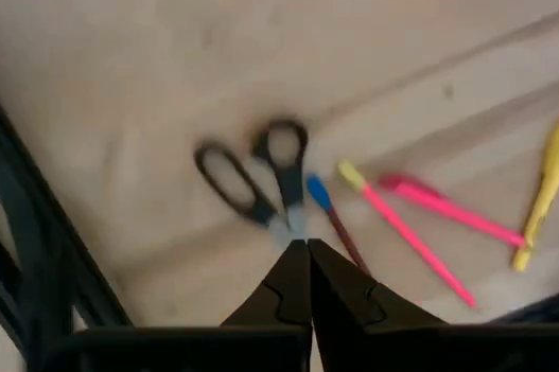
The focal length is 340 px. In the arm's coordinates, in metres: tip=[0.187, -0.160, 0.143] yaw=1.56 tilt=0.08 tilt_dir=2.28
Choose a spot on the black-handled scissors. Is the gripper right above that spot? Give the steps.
Black-handled scissors: pixel (291, 187)
Going straight down, the gripper lands at: (274, 157)
Gap right in the image ~ 0.012 m
Gap up in the image ~ -0.022 m
Image right, in the arm's axes = (cos(yaw), sin(yaw)) = (cos(1.56), sin(1.56)) = (0.011, 1.000)
Image up, in the arm's axes = (-sin(yaw), cos(yaw)) = (-1.000, 0.011)
Move = gap right * image right + gap up * image up = 0.012 * (0.011, 1.000) + (-0.022) * (-1.000, 0.011) = (0.022, 0.012) m
New position = tip + move = (0.187, -0.160) + (0.022, 0.012) = (0.209, -0.148) m
Distance to move = sqrt(0.022**2 + 0.012**2) = 0.025 m
Lined up (within 0.02 m)? 0.025 >= 0.02, so no
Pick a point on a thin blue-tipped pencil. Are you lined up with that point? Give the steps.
Thin blue-tipped pencil: pixel (331, 214)
Going straight down, the gripper lands at: (274, 157)
Gap right in the image ~ 0.043 m
Gap up in the image ~ -0.045 m
Image right, in the arm's axes = (cos(yaw), sin(yaw)) = (cos(1.56), sin(1.56)) = (0.011, 1.000)
Image up, in the arm's axes = (-sin(yaw), cos(yaw)) = (-1.000, 0.011)
Move = gap right * image right + gap up * image up = 0.043 * (0.011, 1.000) + (-0.045) * (-1.000, 0.011) = (0.045, 0.043) m
New position = tip + move = (0.187, -0.160) + (0.045, 0.043) = (0.232, -0.117) m
Distance to move = sqrt(0.045**2 + 0.043**2) = 0.062 m
Lined up (within 0.02 m)? 0.062 >= 0.02, so no
